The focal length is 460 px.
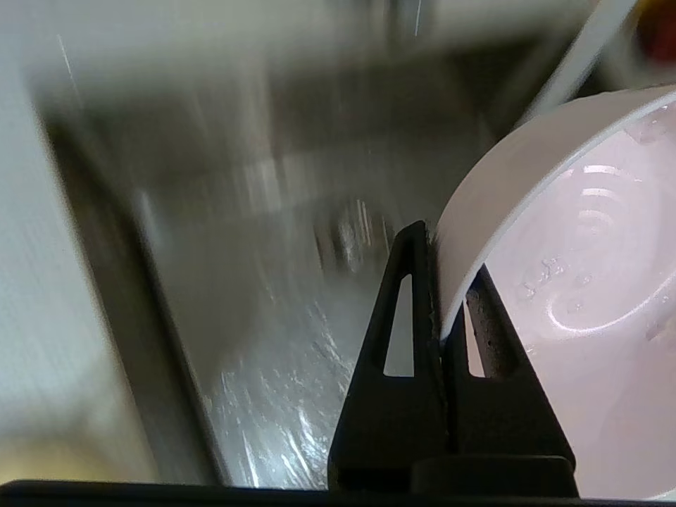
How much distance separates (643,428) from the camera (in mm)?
137

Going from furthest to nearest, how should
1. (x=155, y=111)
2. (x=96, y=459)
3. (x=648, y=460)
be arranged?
1. (x=155, y=111)
2. (x=96, y=459)
3. (x=648, y=460)

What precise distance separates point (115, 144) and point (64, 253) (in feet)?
0.384

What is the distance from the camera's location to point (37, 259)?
0.318 meters

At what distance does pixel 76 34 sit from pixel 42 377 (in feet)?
0.930

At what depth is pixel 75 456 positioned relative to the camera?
0.277m

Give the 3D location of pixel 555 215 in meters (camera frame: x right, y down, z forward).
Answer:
(0.071, -0.012, 0.142)

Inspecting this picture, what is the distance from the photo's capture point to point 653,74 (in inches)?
16.57

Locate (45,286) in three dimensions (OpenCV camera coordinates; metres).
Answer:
(-0.187, 0.021, 0.312)

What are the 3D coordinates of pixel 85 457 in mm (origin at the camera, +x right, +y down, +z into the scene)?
(-146, 119, 278)

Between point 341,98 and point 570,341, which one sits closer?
point 570,341

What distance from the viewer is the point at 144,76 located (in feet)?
1.306

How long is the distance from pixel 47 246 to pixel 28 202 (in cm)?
3.7

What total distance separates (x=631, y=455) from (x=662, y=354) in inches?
1.43

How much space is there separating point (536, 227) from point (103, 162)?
36.9cm

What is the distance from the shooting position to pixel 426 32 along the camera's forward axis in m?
0.457

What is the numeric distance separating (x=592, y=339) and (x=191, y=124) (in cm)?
36.8

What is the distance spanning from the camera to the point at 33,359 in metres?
0.294

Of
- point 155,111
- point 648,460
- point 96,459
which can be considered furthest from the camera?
point 155,111

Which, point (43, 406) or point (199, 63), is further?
point (199, 63)

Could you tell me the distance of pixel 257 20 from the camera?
44.6 cm

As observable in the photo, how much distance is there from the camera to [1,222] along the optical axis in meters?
0.324

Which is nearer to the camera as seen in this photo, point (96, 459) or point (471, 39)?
point (96, 459)
